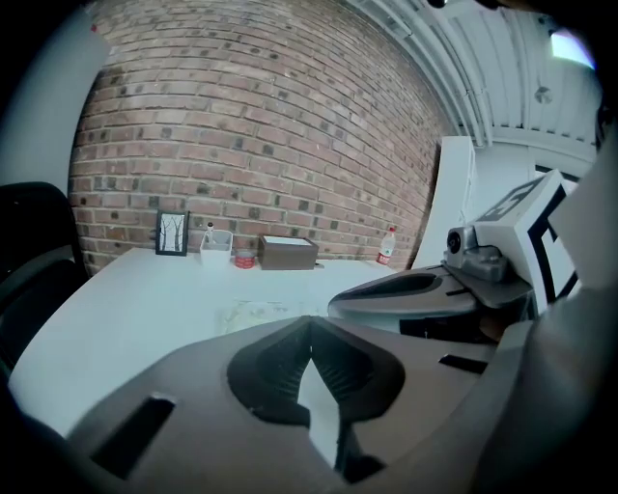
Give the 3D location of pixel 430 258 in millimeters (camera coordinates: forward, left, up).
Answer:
(994, -992, -108)

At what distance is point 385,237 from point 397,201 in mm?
352

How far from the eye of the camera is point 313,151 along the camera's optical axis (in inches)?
20.65

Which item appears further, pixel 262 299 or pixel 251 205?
pixel 251 205

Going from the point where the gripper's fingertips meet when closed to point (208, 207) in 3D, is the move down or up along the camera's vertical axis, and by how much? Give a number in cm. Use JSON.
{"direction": "up", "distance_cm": 18.0}

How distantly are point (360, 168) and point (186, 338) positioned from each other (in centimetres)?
84.2

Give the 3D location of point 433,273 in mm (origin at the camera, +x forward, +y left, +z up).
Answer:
(99, -103, -24)

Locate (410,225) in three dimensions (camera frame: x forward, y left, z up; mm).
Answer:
(1018, -808, 157)

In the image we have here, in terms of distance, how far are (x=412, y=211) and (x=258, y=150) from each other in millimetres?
1115

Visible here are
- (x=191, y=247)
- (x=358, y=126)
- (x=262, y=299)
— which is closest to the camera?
(x=262, y=299)

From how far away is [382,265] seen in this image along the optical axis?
31.52 inches

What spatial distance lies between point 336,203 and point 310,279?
1.226ft

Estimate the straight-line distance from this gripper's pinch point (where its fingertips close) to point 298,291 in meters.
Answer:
0.30

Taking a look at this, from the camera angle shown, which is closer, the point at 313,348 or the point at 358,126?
the point at 313,348

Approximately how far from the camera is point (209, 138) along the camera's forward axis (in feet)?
1.17

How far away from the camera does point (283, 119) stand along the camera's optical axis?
43.2cm

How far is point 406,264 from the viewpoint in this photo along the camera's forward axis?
1.19 m

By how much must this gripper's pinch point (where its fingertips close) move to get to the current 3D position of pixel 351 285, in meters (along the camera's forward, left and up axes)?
(0.389, -0.141, -0.090)

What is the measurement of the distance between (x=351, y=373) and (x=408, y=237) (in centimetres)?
128.4

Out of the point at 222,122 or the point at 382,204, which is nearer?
the point at 222,122

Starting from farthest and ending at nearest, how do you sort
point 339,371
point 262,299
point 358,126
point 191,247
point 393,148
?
point 393,148, point 358,126, point 191,247, point 262,299, point 339,371

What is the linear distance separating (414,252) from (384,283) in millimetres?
1411

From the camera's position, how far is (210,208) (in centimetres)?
43.7

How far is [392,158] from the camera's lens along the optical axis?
718mm

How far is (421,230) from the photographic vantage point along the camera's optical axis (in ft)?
3.73

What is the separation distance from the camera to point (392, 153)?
0.71 metres

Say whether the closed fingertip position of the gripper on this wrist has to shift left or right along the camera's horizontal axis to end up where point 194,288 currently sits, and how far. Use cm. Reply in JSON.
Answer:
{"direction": "left", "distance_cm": 28.4}
